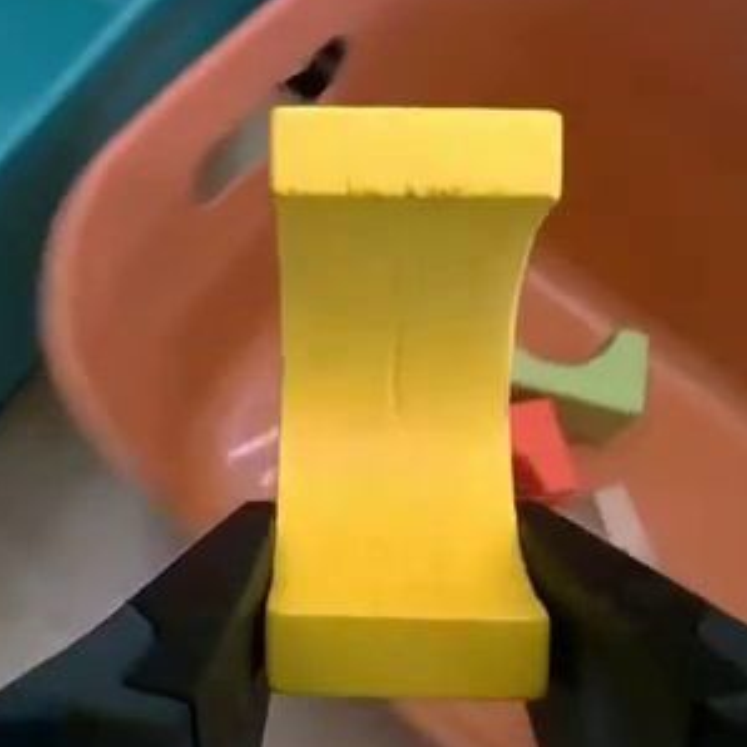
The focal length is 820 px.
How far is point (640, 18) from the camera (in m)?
0.211
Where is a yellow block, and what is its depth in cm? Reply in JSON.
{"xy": [417, 189], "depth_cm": 8.4}
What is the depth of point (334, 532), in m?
0.093
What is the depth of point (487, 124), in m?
0.085
